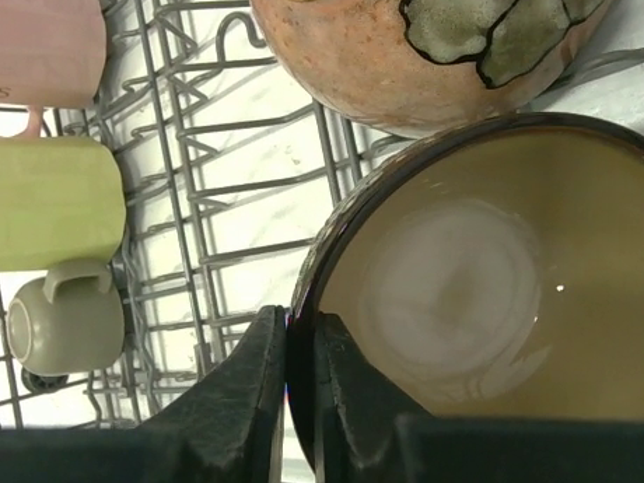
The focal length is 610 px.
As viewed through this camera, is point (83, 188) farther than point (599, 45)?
Yes

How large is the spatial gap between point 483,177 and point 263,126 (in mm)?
166

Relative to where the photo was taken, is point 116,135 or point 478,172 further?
point 116,135

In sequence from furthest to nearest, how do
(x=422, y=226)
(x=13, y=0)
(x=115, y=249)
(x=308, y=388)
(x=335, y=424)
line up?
(x=115, y=249)
(x=13, y=0)
(x=422, y=226)
(x=308, y=388)
(x=335, y=424)

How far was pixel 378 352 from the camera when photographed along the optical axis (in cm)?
15.5

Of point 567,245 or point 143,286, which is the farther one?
point 143,286

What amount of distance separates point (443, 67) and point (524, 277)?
62mm

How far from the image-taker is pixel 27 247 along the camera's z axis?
1.110 ft

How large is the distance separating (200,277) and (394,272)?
0.21 m

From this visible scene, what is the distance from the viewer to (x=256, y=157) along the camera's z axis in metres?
0.30

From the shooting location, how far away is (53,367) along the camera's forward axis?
0.37 m

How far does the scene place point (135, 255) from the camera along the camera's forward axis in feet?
1.26

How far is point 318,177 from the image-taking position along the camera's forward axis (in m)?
0.27

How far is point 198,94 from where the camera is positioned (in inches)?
12.45

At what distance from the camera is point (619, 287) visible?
0.16m

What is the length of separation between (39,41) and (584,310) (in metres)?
0.32

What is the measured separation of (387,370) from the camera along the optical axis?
0.16 meters

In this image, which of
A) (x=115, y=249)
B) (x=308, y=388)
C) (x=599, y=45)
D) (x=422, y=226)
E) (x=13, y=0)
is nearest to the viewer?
(x=308, y=388)

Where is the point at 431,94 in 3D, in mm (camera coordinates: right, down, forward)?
(32, -43, 178)

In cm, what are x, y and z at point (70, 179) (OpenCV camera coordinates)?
(-14.6, -3.6, 35.0)

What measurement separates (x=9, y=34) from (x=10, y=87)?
0.03m

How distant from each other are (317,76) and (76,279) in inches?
9.66

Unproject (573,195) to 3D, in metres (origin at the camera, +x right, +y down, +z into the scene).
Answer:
(0.062, -0.011, 0.151)
